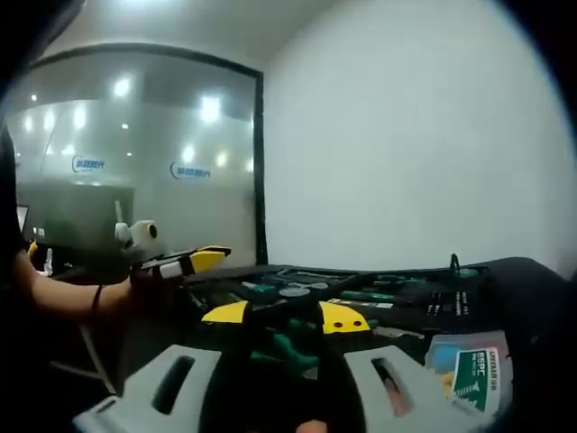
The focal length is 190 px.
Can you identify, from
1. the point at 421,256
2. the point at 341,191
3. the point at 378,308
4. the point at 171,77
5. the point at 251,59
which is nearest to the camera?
the point at 378,308

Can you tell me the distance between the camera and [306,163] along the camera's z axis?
0.897 metres

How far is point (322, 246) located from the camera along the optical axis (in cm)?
80.6

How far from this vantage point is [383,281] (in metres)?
0.328

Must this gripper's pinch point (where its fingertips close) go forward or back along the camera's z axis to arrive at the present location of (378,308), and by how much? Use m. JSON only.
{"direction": "forward", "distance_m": 0.072}

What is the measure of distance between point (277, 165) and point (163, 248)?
2.560ft

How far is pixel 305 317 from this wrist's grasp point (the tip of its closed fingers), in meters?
0.103

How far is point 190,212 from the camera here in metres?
0.933

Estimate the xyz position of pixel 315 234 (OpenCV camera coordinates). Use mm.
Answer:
(126, 84, 840)

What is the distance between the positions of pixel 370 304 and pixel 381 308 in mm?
25

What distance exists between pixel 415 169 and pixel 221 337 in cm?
64.4

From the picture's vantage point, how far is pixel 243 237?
1111mm

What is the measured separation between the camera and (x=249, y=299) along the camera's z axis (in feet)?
0.944

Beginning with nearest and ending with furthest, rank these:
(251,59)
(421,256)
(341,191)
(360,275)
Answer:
(360,275)
(421,256)
(341,191)
(251,59)

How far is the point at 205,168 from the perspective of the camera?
100.8cm

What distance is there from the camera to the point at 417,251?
485 mm

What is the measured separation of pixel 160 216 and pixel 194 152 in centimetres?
41.5

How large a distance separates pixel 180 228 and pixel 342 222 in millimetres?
791

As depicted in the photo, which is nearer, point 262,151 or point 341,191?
point 341,191

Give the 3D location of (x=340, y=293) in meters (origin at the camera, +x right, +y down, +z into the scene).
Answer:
(0.091, 0.131, 0.295)

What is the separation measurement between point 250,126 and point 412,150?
42.44 inches

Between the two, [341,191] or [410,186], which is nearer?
[410,186]

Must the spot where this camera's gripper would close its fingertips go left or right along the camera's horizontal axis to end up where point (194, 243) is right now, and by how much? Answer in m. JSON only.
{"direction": "left", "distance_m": 0.504}

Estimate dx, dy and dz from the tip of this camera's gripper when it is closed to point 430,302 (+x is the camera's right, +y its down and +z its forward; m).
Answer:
(0.166, 0.052, 0.039)

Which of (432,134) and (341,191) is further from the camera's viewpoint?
(341,191)

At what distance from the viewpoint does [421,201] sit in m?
0.481

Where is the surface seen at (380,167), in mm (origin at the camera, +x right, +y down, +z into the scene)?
(330, -171, 596)
